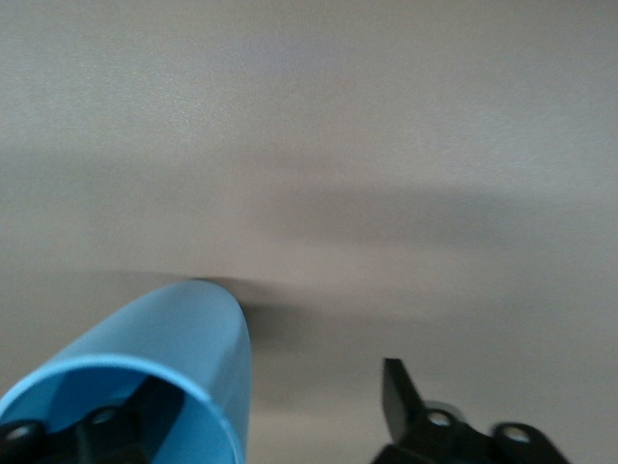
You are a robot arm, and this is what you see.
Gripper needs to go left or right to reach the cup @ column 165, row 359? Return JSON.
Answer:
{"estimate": "left"}
